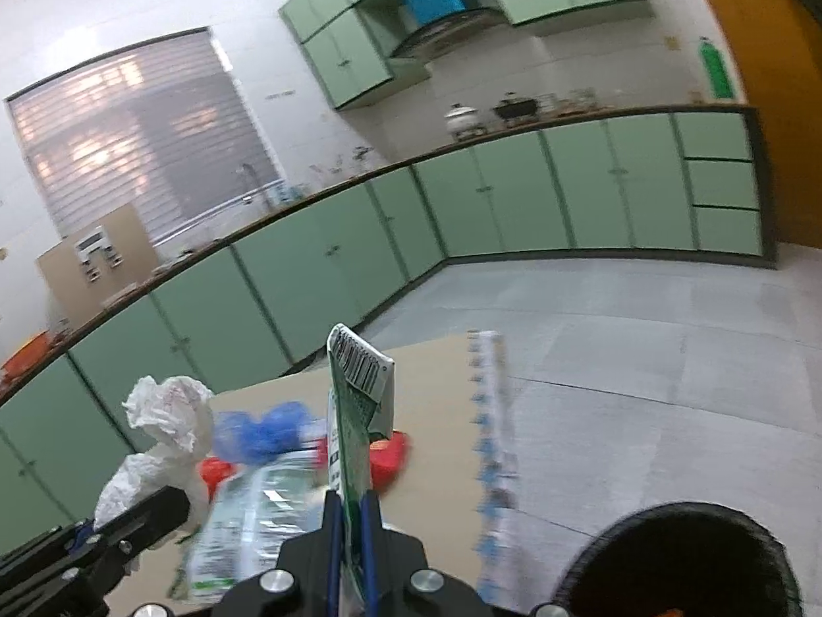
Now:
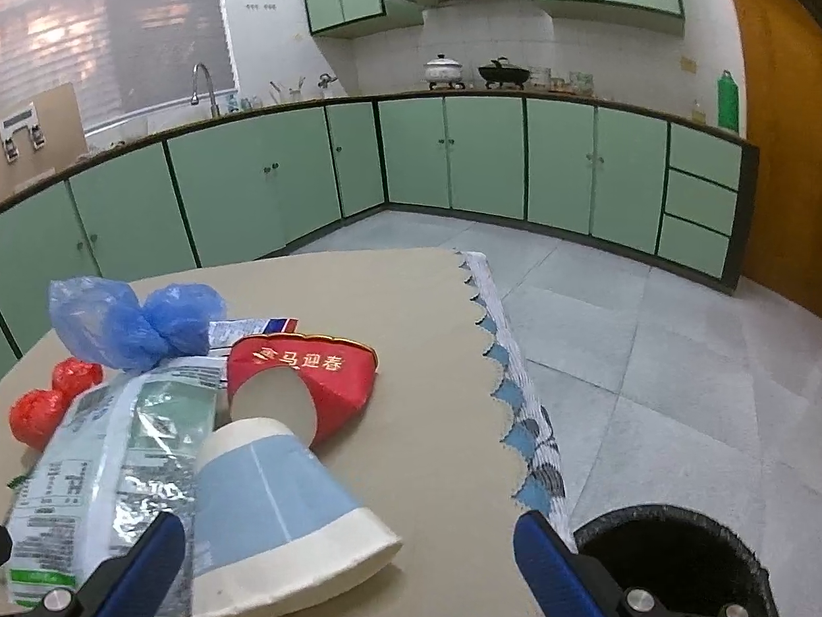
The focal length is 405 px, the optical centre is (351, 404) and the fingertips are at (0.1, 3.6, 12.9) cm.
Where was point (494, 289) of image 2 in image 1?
[495, 362]
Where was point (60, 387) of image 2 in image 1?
[208, 478]
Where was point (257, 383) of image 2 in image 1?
[334, 463]
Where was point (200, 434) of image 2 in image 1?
[306, 497]
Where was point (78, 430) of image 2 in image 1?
[229, 503]
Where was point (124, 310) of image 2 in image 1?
[246, 430]
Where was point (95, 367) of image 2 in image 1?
[231, 464]
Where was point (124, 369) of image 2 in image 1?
[251, 464]
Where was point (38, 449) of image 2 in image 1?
[205, 515]
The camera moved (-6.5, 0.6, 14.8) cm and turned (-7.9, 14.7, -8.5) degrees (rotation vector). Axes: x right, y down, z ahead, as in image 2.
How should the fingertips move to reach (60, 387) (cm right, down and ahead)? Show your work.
Same point in image 1: (208, 478)
Lens distortion: too large to triangulate
Estimated depth ≈ 24.4 cm
Right of the camera ≈ -21.8 cm
Down from the camera ≈ -1.2 cm
From the fingertips = (right, down, depth) - fingertips = (-21.8, -1.2, 24.4) - (0.1, 3.6, 12.9) = (-21.9, -4.8, 11.5) cm
Between the fingers? no
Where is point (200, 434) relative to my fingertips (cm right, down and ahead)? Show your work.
Same point in image 1: (306, 497)
Lens distortion: too large to triangulate
Estimated depth ≈ 19.9 cm
Right of the camera ≈ -7.8 cm
Down from the camera ≈ 1.6 cm
From the fingertips = (right, down, depth) - fingertips = (-7.8, 1.6, 19.9) - (0.1, 3.6, 12.9) = (-7.9, -2.0, 7.0) cm
Between the fingers? no
